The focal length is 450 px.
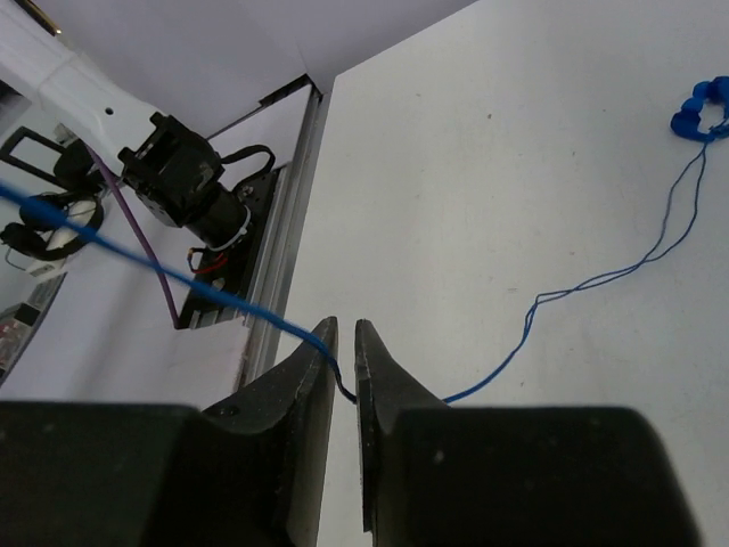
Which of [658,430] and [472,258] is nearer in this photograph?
[658,430]

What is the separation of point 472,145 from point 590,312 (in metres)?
0.207

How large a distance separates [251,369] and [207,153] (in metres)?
0.219

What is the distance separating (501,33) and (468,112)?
0.130 metres

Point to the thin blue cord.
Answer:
(594, 279)

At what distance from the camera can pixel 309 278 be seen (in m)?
0.422

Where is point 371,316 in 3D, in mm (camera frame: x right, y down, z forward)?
(6, 28, 352)

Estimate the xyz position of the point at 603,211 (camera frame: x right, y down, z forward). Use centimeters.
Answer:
(16.0, -4.6, 29.7)

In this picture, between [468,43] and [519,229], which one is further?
[468,43]

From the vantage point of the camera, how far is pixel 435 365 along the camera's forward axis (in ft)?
0.978

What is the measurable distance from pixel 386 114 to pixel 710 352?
16.02 inches

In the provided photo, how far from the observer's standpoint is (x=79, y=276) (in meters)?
0.760

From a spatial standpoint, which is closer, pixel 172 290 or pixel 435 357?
pixel 435 357

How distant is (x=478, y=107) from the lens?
0.435 m

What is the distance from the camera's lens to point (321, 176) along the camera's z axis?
518 mm

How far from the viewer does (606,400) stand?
0.762 ft

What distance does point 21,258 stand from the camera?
32.70 inches

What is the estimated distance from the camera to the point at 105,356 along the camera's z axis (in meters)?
0.544
